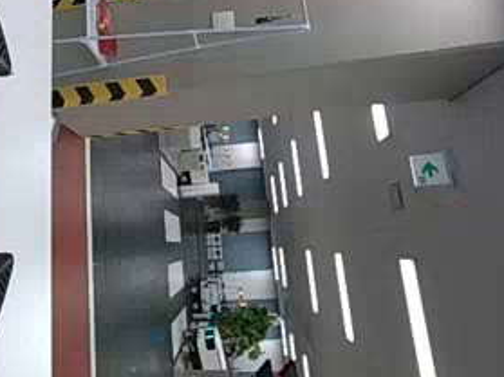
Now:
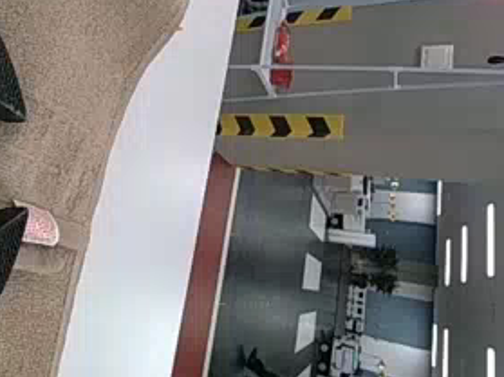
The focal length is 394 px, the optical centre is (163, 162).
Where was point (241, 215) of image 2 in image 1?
[98, 182]
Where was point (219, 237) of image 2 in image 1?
[81, 204]
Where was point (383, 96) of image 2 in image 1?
[191, 55]
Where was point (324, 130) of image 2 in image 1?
[151, 89]
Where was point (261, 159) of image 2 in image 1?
[105, 125]
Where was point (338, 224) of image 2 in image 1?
[187, 181]
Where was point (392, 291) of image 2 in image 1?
[240, 229]
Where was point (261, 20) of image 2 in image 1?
out of view
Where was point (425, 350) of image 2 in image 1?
[269, 269]
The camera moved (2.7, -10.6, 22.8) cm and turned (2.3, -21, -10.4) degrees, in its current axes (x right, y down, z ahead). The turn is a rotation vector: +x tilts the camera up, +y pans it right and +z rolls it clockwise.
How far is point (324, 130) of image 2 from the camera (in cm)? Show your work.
Match in image 1: (151, 89)
Lens distortion: small
Without the rotation = (151, 89) rotated by (-2.3, 21, 10.4) degrees = (313, 114)
Disparity in y = 114 − 130 = -16 px
Pixels from centre = 114 − 162 = -48 px
Depth = (focal length × move down − pixels from centre × move ahead) ÷ disparity = (394 × (-10.6) − (-48) × 22.8) ÷ (-16) = (-4176.4 − (-1094.4)) ÷ (-16) = -3082 ÷ (-16) = 192.6 cm
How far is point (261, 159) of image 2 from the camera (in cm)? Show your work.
Match in image 1: (105, 125)
Lens distortion: small
Without the rotation = (105, 125) rotated by (-2.3, 21, 10.4) degrees = (257, 144)
Disparity in y = 144 − 159 = -15 px
Pixels from centre = 144 − 162 = -18 px
Depth = (focal length × move down − pixels from centre × move ahead) ÷ disparity = (394 × (-10.6) − (-18) × 22.8) ÷ (-15) = (-4176.4 − (-410.4)) ÷ (-15) = -3766 ÷ (-15) = 251.1 cm
